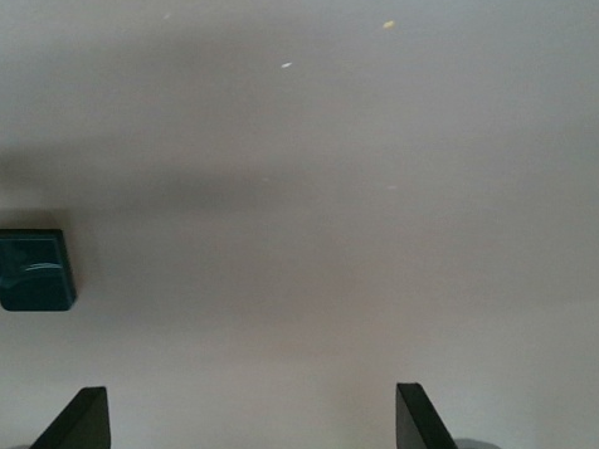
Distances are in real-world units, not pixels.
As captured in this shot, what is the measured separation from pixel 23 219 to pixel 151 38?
0.209 metres

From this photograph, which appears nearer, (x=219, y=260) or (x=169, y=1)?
(x=169, y=1)

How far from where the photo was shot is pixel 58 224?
1.447 feet

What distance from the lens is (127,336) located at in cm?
49.8

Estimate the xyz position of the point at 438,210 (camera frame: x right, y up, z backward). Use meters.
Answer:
(0.123, 0.012, -0.435)

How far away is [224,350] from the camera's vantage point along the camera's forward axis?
1.656ft

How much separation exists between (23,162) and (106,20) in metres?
0.147

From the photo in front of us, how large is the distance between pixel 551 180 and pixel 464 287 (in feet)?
0.406

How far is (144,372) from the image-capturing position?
519 mm

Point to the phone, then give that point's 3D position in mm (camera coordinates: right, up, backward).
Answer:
(29,271), at (-249, -43, -441)

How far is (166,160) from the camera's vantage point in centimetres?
41.5

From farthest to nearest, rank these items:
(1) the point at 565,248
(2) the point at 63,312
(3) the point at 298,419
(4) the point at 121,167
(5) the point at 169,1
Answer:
(3) the point at 298,419, (2) the point at 63,312, (1) the point at 565,248, (4) the point at 121,167, (5) the point at 169,1

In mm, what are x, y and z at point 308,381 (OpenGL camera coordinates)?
(10, -168, -522)

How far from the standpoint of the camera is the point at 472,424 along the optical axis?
21.61 inches

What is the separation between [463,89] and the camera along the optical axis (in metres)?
0.389

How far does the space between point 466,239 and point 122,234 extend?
315 millimetres

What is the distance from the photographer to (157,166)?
0.417 metres

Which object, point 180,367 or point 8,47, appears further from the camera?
point 180,367
